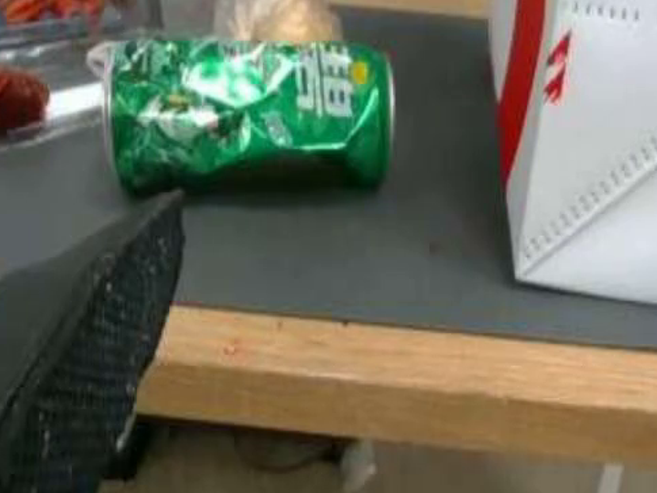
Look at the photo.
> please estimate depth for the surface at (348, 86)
0.346 m
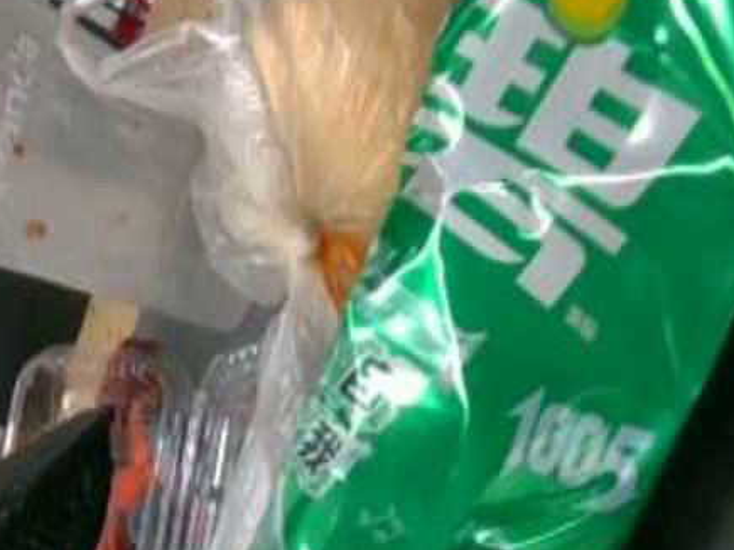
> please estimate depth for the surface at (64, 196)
0.299 m
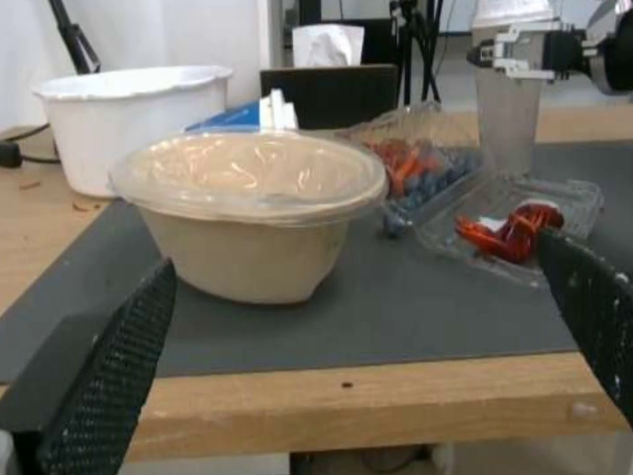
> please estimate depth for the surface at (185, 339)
0.274 m
